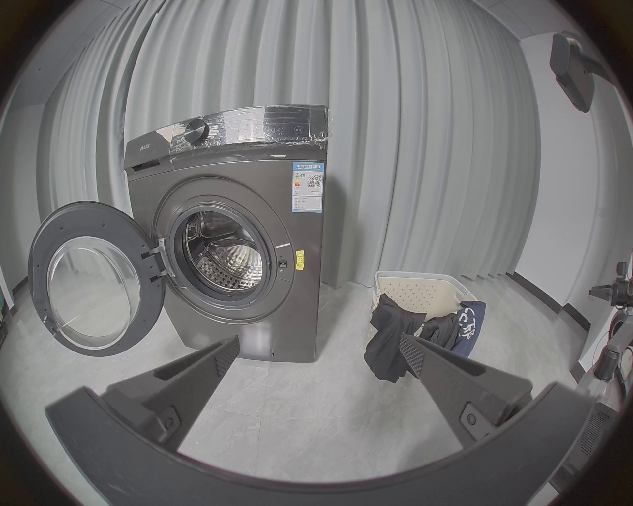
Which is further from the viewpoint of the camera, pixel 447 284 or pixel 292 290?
pixel 447 284

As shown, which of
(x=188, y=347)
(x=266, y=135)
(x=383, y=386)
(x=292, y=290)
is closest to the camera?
(x=266, y=135)

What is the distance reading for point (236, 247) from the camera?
725 millimetres

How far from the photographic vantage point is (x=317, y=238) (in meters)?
0.40

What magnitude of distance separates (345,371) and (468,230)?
4.206 feet

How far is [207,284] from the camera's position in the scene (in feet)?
1.72

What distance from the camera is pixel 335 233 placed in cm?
97.9

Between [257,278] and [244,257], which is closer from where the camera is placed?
[257,278]

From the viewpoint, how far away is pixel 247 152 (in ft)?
1.04

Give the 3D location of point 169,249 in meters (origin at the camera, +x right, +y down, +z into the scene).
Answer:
(-0.431, -0.010, 0.410)

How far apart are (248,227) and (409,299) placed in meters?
0.69

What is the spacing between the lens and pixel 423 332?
0.43 metres

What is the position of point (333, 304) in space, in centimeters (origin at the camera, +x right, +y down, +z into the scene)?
(10.3, 30.4, 98.0)

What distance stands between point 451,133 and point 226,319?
1.51 m

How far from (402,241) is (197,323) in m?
1.13

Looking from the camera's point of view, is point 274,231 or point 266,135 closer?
point 266,135

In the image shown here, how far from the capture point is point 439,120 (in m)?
0.72

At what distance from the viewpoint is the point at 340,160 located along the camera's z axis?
82.7 centimetres

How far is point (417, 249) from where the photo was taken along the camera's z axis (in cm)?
107.0

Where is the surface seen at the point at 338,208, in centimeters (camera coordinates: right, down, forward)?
(12.3, -24.2, 91.7)

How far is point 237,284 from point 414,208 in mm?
1013

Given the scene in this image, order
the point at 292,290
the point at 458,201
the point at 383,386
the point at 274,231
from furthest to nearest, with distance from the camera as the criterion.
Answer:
1. the point at 458,201
2. the point at 383,386
3. the point at 292,290
4. the point at 274,231

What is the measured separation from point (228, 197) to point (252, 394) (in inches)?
25.38
